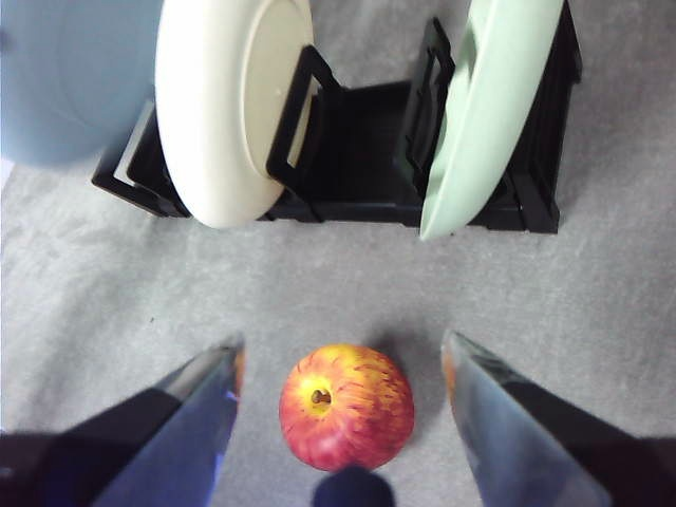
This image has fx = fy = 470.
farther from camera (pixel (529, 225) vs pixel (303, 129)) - Pixel (303, 129)
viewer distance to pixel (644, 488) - 60 millimeters
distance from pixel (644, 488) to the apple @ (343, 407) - 197 millimeters
